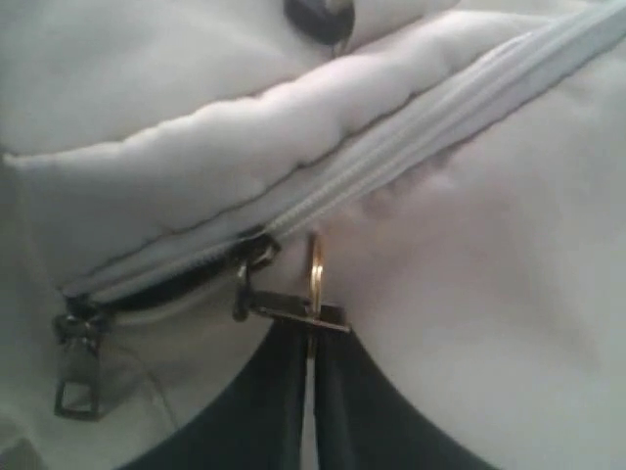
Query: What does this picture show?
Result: It shows a close-up of pale, padded fabric with a partly open diagonal zip and metal zip pulls, with dark gripper fingers reaching in from the bottom edge.
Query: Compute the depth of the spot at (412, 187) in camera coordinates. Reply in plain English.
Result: The camera is separated from the spot at (412, 187) by 0.151 metres.
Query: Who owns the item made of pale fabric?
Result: The photo can't tell me who owns it.
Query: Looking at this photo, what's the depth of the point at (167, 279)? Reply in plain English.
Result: The depth of the point at (167, 279) is 0.131 metres.
